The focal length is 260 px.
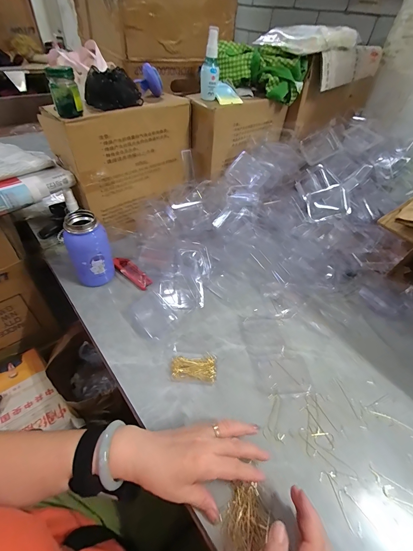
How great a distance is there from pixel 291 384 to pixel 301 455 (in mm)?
96

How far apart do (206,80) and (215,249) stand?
366mm

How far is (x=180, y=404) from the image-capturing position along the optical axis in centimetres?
39.3

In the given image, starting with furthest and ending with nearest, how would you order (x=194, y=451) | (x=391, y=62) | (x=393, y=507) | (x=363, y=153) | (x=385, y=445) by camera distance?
(x=391, y=62), (x=363, y=153), (x=385, y=445), (x=393, y=507), (x=194, y=451)

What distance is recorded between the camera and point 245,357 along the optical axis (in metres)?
0.45

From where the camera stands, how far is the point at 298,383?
428 mm

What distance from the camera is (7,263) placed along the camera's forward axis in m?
0.58

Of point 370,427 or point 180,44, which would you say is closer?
point 370,427

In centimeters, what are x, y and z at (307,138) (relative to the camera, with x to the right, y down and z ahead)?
(26.1, -35.5, 68.1)

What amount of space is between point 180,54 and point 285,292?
0.71 meters

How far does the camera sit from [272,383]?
1.389 ft

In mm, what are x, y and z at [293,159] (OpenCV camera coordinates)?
(216, -289, 656)

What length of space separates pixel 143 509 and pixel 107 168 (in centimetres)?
63.6

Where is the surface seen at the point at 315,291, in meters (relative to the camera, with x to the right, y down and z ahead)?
(0.234, 0.034, 0.563)

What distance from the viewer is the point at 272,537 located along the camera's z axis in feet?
0.83

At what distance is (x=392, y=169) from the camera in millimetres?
703

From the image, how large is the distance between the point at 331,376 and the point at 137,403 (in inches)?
12.46

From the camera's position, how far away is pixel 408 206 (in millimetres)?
449

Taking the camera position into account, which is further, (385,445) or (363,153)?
(363,153)

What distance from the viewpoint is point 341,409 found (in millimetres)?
404

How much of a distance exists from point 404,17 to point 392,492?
1.11 meters

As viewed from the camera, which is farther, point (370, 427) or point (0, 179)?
point (0, 179)

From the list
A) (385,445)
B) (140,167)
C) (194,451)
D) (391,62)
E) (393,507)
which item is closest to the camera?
(194,451)
